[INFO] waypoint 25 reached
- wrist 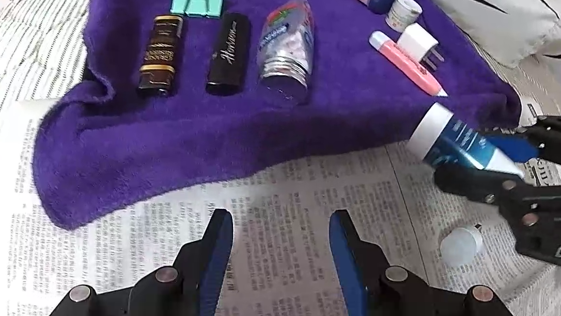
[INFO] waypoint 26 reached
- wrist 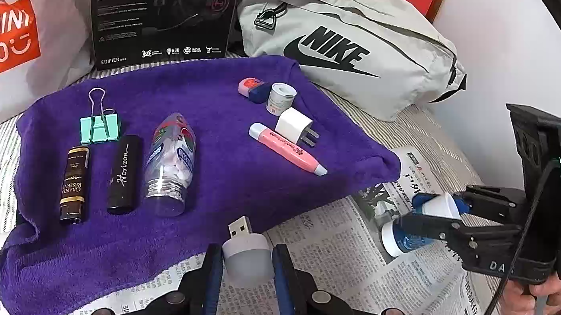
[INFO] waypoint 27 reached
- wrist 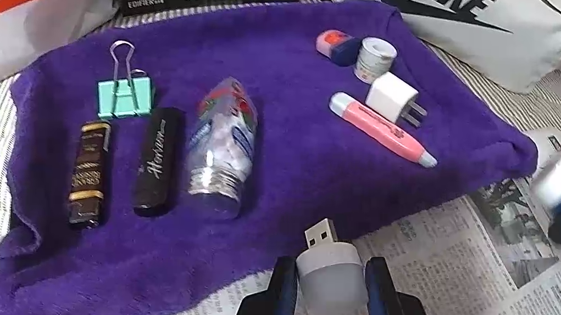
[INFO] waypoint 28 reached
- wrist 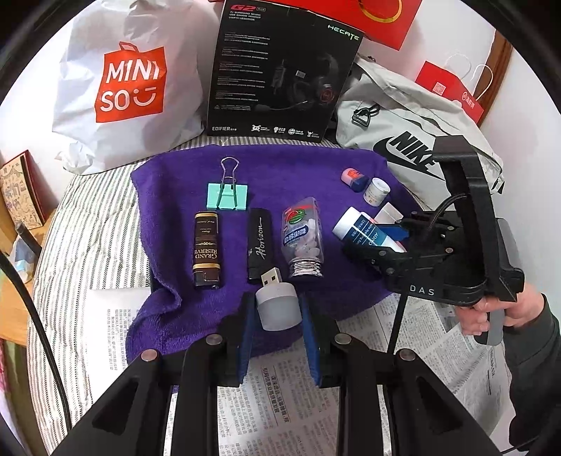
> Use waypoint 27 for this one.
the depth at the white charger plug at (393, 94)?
24.1 cm
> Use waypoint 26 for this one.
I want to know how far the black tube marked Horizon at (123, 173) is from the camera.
18.1 cm
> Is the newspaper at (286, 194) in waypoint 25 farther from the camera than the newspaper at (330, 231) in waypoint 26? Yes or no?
no
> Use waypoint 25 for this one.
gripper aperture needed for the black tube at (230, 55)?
2.5 cm
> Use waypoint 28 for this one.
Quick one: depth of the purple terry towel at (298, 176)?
28.0 cm
